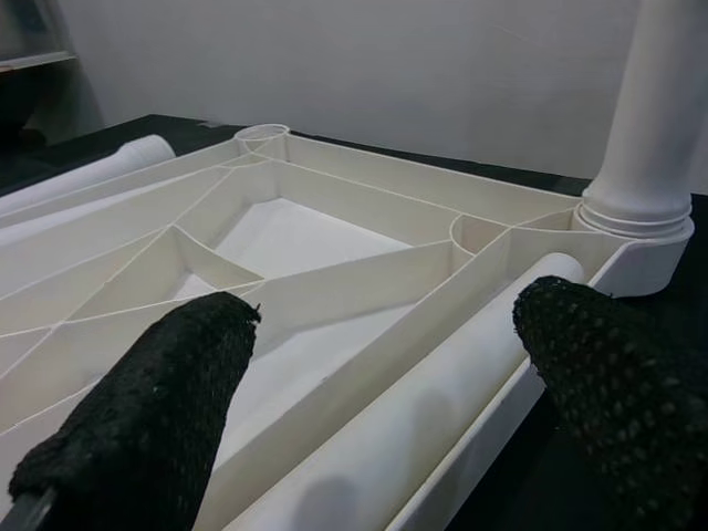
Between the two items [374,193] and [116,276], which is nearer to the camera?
[116,276]

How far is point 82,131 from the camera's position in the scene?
874 millimetres

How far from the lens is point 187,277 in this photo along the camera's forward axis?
28.5 centimetres

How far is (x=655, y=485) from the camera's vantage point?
0.061 metres

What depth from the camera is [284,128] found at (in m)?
0.430

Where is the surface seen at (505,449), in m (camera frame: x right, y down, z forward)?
(0.056, 0.070, 0.169)

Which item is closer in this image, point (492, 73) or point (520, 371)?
point (520, 371)

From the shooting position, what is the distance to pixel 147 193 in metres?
0.340

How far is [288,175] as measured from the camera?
37.4 centimetres

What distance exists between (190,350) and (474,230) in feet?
0.704

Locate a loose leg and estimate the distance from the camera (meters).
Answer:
[444, 375], 0.153 meters

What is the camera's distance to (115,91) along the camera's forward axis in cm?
78.6

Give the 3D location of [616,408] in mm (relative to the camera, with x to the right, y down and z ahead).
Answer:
(40, 22, 68)

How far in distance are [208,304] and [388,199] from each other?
0.774 feet

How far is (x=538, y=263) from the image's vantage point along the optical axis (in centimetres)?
21.7

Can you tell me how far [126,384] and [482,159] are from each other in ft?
1.427

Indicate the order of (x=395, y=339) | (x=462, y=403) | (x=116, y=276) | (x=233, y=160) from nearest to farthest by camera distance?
(x=462, y=403), (x=395, y=339), (x=116, y=276), (x=233, y=160)

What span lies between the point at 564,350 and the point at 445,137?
16.08 inches
